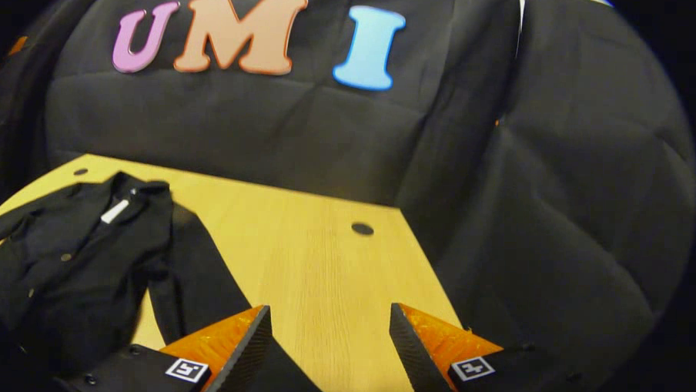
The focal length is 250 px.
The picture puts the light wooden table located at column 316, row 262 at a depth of 44.8 centimetres.
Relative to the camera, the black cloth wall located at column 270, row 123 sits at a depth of 69.0 centimetres.
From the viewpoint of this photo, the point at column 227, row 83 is 61.6 centimetres away.
